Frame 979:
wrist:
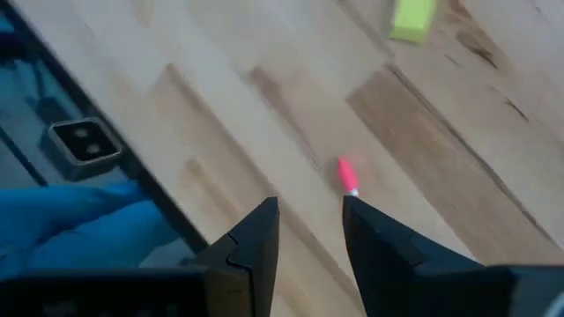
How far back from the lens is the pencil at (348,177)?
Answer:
Roughly 0.210 meters from the viewpoint.
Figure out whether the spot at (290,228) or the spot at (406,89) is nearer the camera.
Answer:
It looks like the spot at (406,89) is nearer.
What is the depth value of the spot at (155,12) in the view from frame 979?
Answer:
Close to 0.229 meters.
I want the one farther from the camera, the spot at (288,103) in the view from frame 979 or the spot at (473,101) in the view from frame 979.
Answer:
The spot at (288,103) in the view from frame 979.
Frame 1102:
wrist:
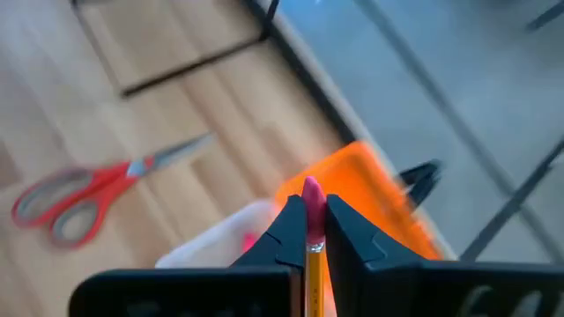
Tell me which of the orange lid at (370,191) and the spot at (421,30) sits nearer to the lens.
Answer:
The orange lid at (370,191) is nearer the lens.
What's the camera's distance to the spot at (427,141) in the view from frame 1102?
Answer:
Approximately 1.430 meters.
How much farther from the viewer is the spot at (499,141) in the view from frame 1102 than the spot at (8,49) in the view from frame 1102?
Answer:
Roughly 1.295 meters.
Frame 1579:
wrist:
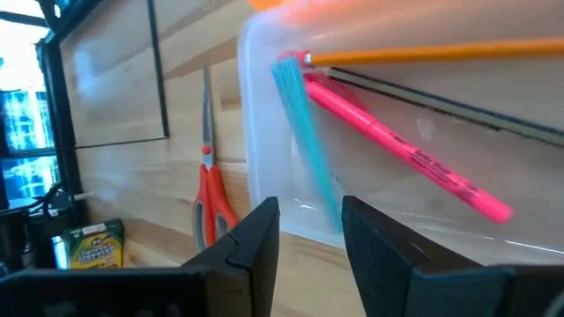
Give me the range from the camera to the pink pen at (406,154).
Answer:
Its depth is about 0.143 meters.
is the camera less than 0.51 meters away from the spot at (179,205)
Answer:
Yes
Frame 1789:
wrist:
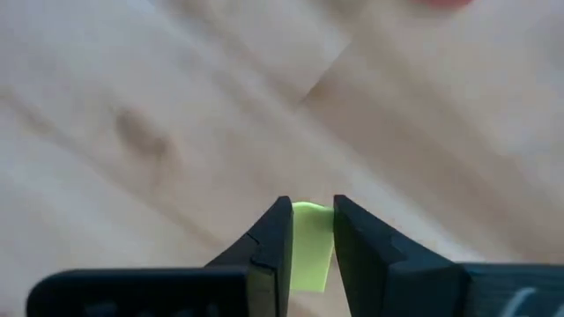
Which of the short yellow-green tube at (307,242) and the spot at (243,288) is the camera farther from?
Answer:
The short yellow-green tube at (307,242) is further away.
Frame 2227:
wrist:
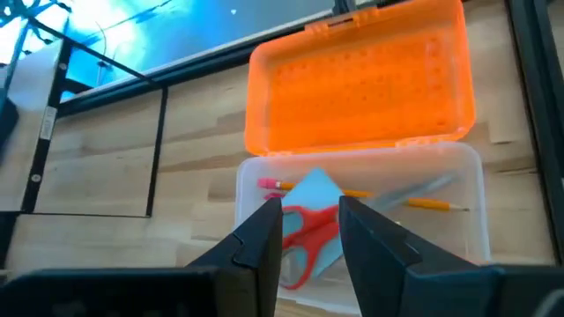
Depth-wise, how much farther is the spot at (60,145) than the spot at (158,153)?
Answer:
by 0.144 meters
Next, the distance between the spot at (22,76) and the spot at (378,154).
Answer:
Roughly 0.430 meters.
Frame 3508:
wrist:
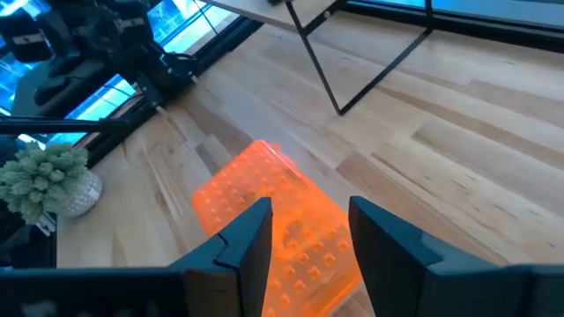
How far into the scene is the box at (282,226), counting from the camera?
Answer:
0.282 meters from the camera.
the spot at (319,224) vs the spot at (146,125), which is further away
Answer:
Probably the spot at (146,125).
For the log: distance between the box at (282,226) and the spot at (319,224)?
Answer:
Close to 0.039 meters.
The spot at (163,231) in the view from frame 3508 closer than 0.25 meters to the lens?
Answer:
No
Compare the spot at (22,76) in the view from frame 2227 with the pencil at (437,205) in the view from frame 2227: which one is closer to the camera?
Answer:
The pencil at (437,205) in the view from frame 2227 is closest.
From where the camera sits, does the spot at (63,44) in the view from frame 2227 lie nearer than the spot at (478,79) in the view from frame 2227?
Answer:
No
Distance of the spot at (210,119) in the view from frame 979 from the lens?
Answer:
Maybe 0.237 meters.
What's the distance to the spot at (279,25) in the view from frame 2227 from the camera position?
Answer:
The depth is 0.372 meters.
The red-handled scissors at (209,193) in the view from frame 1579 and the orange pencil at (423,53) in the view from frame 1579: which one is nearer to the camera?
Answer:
The orange pencil is in front.
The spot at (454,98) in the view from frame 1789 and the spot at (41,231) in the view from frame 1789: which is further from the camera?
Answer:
The spot at (41,231) in the view from frame 1789 lies farther out.
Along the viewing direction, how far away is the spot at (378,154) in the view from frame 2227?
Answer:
Estimated at 0.280 meters.
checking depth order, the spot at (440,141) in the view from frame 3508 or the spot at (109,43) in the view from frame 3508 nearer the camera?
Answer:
Should be the spot at (440,141) in the view from frame 3508.
